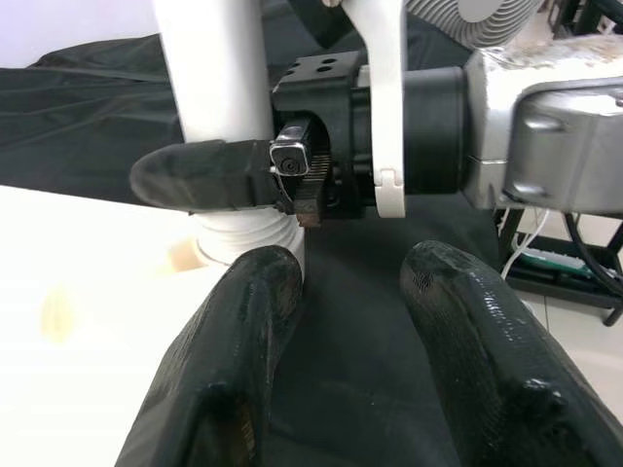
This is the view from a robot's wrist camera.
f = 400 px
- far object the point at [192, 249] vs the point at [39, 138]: point at [39, 138]
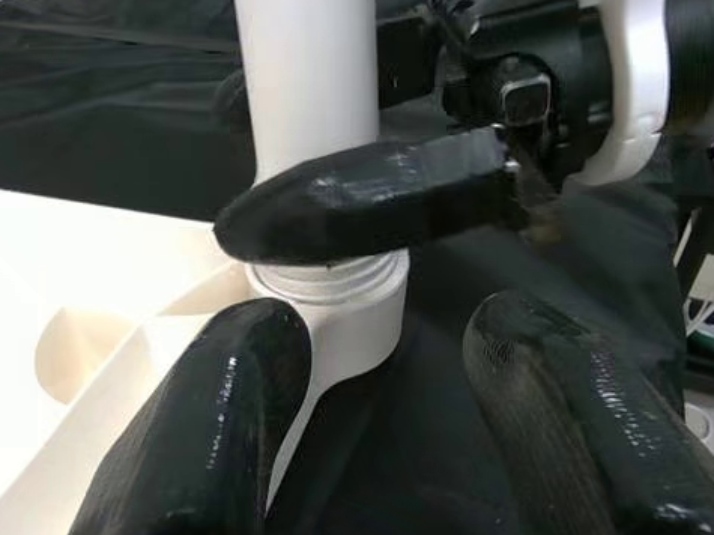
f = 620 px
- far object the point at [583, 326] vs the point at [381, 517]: point at [381, 517]
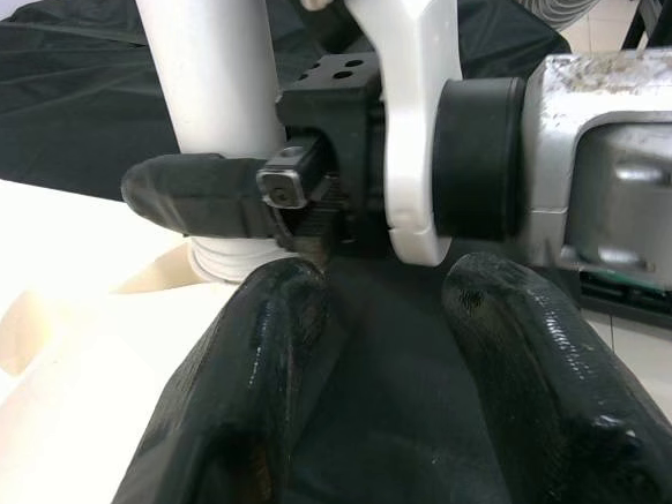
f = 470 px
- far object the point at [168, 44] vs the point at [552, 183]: point at [168, 44]
